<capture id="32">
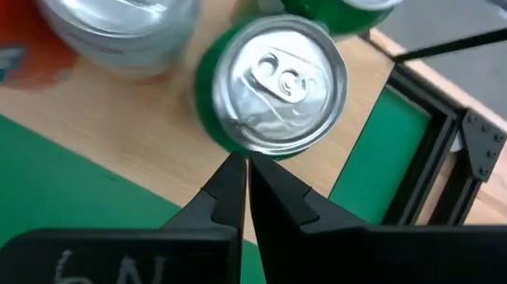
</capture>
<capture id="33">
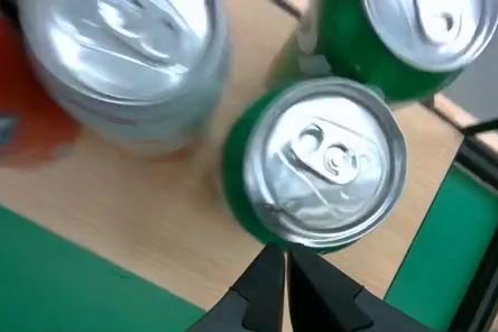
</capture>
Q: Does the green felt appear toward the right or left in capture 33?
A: right
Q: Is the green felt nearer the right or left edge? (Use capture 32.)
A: right
